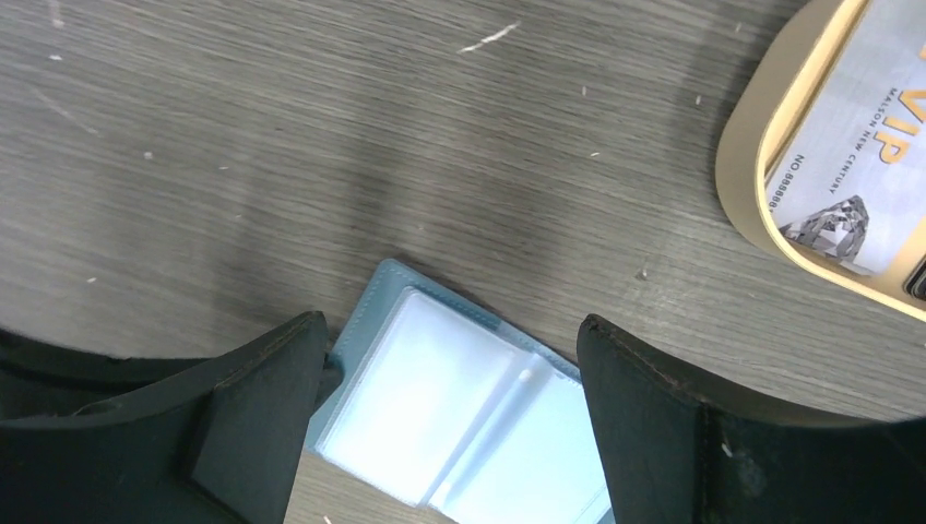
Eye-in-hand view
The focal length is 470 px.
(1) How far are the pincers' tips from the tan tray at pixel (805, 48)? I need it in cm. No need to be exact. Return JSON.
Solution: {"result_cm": 14}
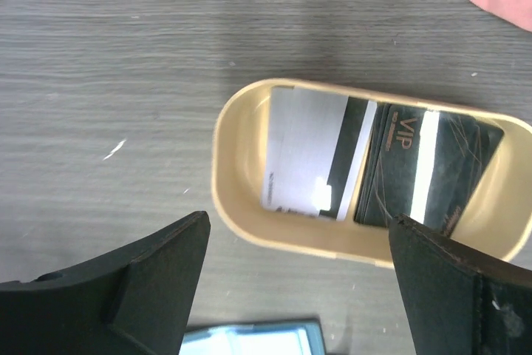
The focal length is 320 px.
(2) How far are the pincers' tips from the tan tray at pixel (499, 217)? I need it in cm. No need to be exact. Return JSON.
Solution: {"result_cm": 14}
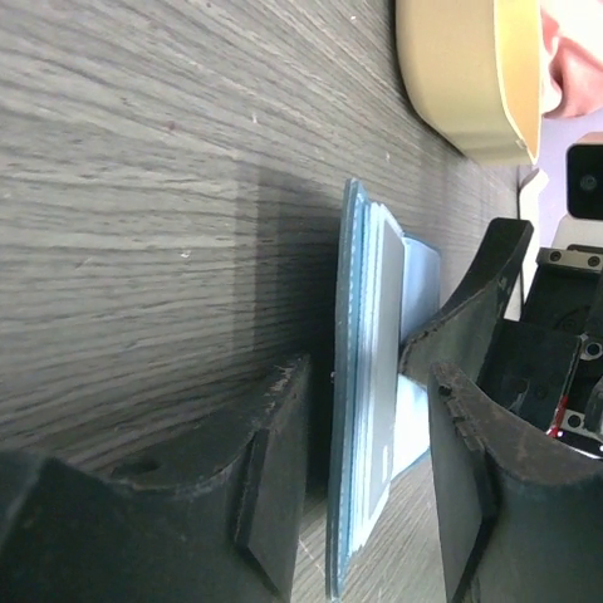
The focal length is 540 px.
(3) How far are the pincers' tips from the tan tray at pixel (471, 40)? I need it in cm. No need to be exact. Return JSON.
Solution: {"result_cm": 14}
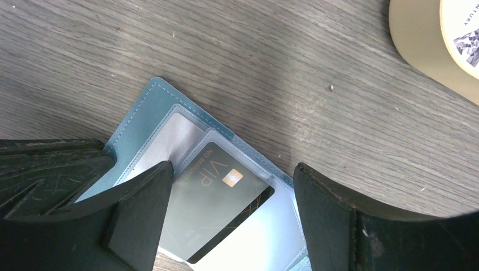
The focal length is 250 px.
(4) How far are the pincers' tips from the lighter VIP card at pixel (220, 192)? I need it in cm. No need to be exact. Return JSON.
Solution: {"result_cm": 2}
